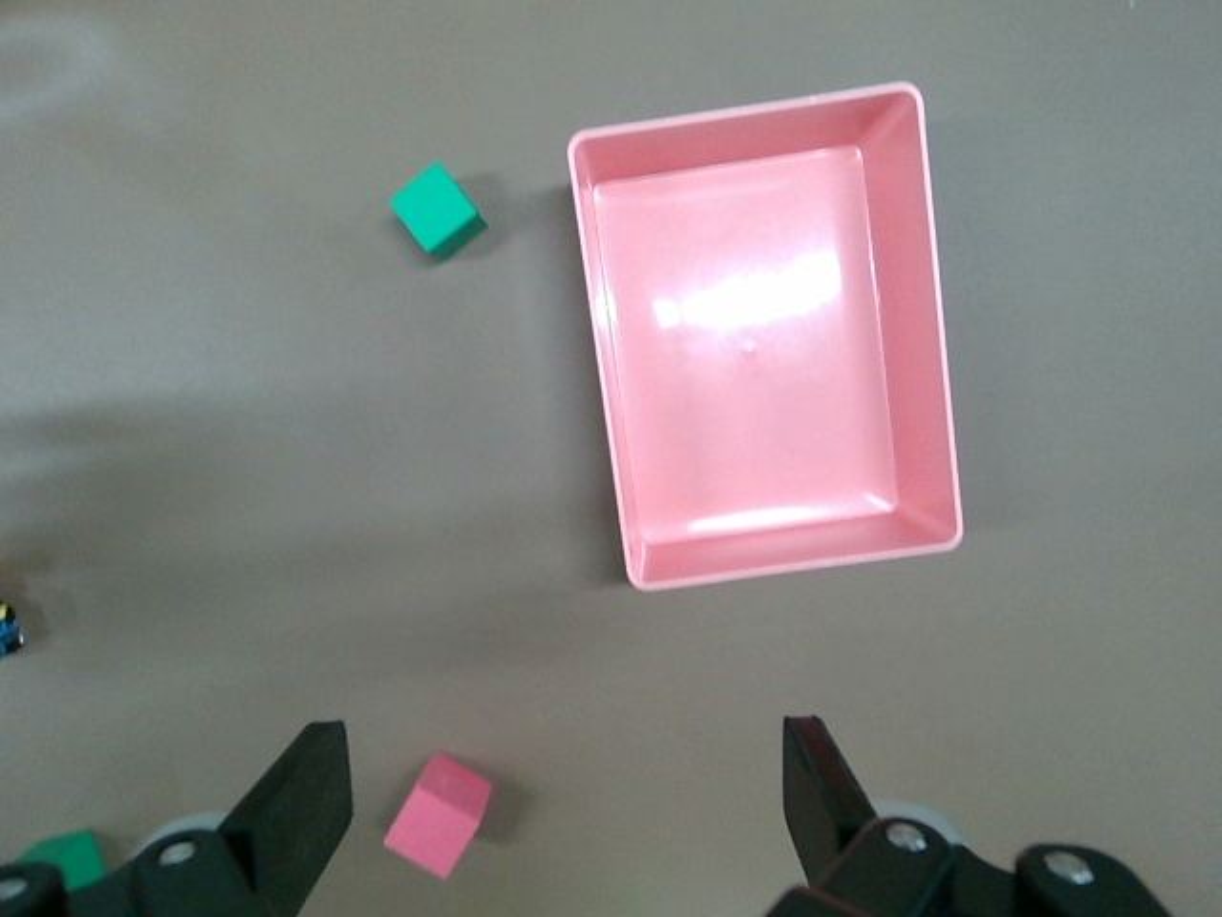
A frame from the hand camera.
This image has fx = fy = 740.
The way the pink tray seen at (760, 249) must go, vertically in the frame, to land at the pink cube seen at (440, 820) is down.
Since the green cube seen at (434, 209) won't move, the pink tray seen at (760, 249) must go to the left in the image to meet it.
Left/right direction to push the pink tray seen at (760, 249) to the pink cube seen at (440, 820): left.
